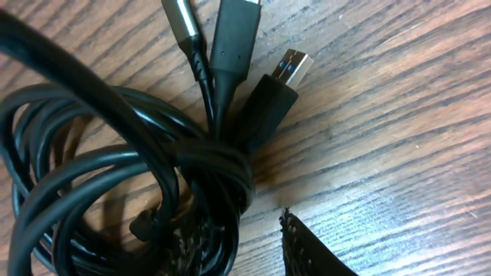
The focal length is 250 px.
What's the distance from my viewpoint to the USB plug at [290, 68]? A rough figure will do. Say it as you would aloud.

Nine centimetres

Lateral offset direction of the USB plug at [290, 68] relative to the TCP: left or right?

Right

